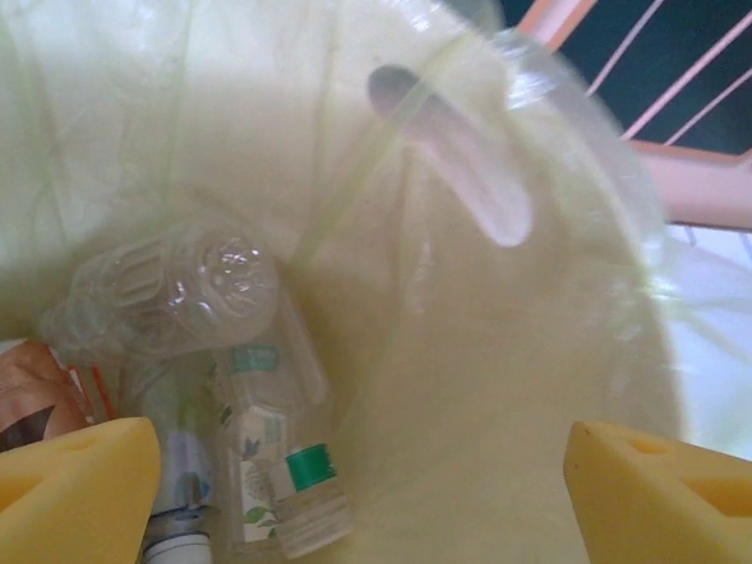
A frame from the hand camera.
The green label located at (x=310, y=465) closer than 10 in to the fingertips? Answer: Yes
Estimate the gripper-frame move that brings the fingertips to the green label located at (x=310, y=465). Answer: Left: 1.0 in, down: 5.9 in, forward: 5.1 in
